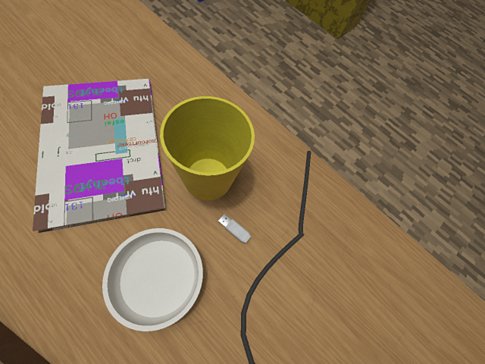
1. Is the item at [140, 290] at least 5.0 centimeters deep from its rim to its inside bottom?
nope
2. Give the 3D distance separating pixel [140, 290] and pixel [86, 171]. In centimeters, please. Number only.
16.2
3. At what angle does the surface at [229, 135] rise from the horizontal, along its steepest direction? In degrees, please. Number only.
83
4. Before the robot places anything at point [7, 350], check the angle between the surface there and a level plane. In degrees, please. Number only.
90
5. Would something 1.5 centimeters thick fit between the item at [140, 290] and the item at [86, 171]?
yep
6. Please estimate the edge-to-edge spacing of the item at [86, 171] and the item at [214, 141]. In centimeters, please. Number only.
2.6
